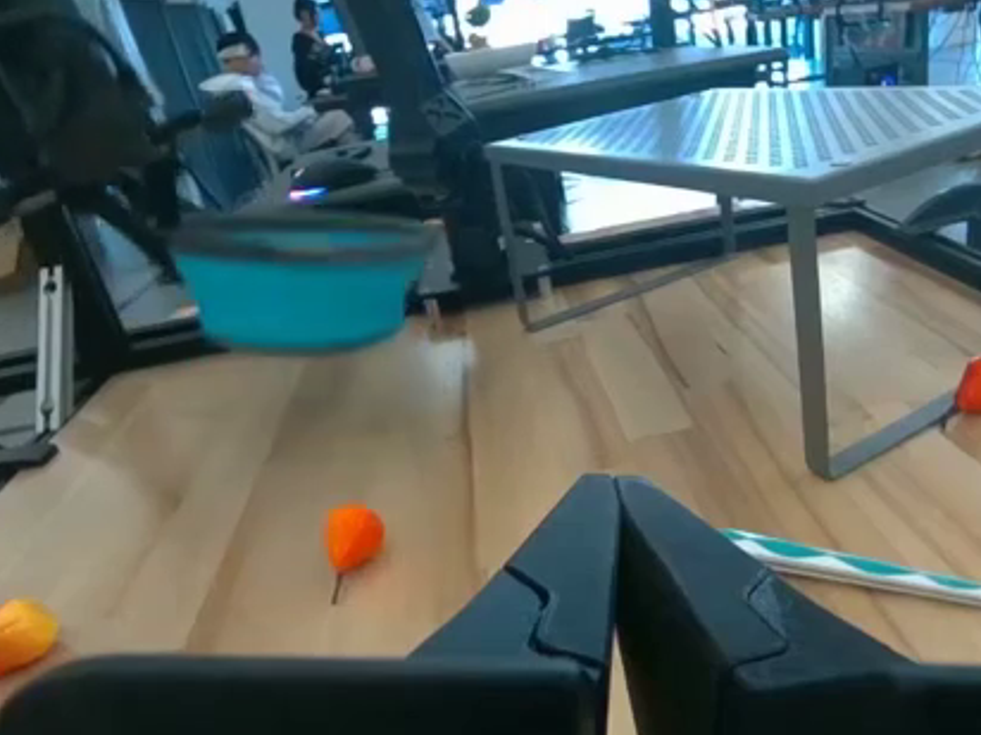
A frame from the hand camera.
Prompt: Determine the left-right offset of the small orange toy fruit at <20, 631> from the fingertips. Give it in cm. No need to be exact.
Response: left by 26

Prompt: up or down in the picture so the gripper points at the small orange toy fruit at <20, 631>
Response: down

Prompt: How far is the small orange toy fruit at <20, 631> from where the picture was taken in cm? No need to be exact. Digits only.
Response: 35

